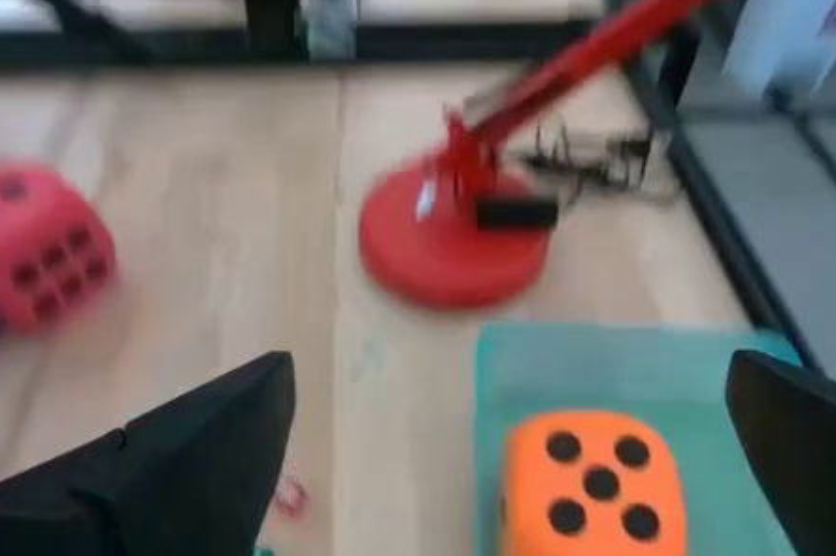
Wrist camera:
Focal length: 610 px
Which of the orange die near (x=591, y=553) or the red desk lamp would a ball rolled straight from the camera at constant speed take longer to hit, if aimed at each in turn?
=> the red desk lamp
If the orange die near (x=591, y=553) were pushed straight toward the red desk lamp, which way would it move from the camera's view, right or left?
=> left
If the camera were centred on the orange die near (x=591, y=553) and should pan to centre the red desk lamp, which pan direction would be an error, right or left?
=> right
